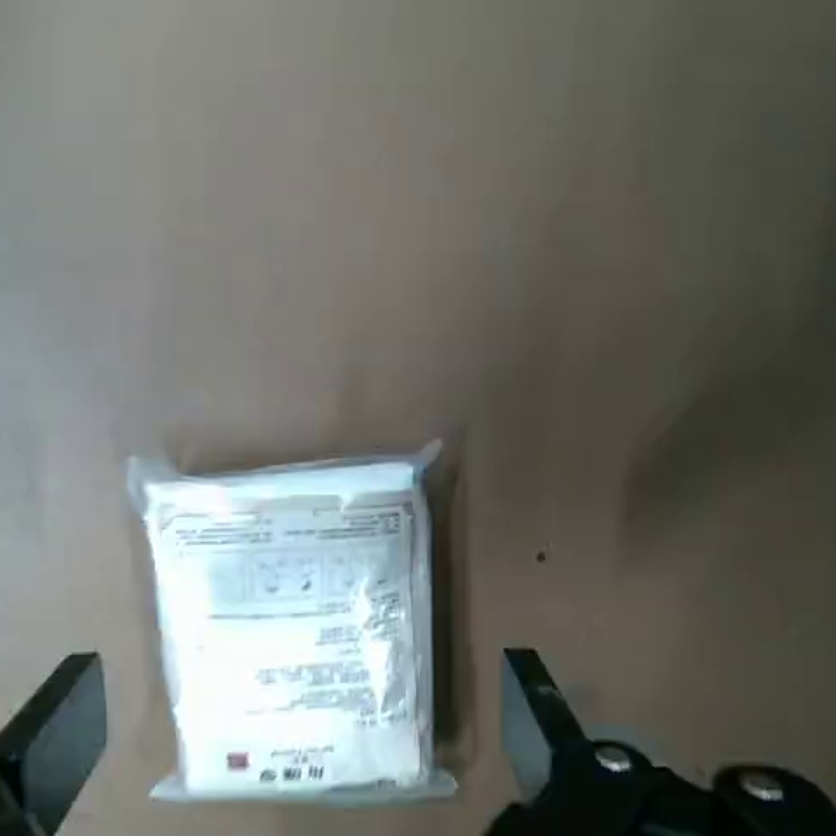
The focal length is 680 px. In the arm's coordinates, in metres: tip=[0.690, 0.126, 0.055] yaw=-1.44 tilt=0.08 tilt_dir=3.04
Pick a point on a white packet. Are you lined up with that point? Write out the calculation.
White packet: at (295, 573)
Spot straight below the gripper: (315, 610)
Offset right in the image ≈ -0.006 m
Offset up in the image ≈ 0.011 m
Image right, in the arm's axes = (cos(yaw), sin(yaw)) = (cos(-1.44), sin(-1.44)) = (0.130, -0.991)
Image up, in the arm's axes = (-sin(yaw), cos(yaw)) = (0.991, 0.130)
Move = offset right * image right + offset up * image up = -0.006 * (0.130, -0.991) + 0.011 * (0.991, 0.130) = (0.010, 0.007) m
Goal = tip + move = (0.690, 0.126) + (0.010, 0.007) = (0.700, 0.133) m
Distance to move = sqrt(0.010^2 + 0.007^2) = 0.012 m
Lined up (within 0.02 m)? 0.012 < 0.02, so yes
